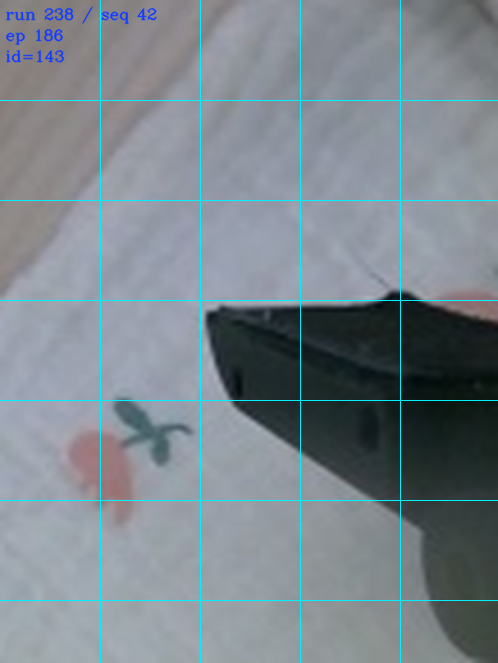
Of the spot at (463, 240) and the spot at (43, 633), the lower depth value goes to the spot at (463, 240).
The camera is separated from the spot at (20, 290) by 18 cm.
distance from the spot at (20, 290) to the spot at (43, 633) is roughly 7 cm
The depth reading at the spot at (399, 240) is 15 cm.
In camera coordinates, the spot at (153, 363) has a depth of 17 cm.
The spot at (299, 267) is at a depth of 16 cm.
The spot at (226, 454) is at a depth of 17 cm.
